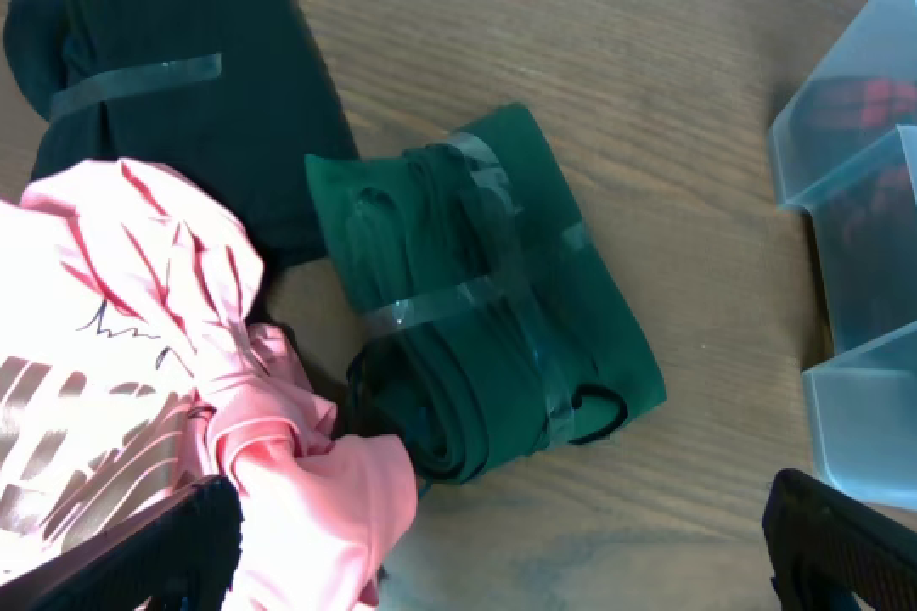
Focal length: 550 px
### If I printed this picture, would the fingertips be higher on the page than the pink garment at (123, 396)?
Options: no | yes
no

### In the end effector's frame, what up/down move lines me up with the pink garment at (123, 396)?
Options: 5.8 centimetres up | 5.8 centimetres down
5.8 centimetres down

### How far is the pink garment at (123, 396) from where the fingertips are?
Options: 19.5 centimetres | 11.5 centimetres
19.5 centimetres

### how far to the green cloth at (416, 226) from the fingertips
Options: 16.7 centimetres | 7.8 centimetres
16.7 centimetres

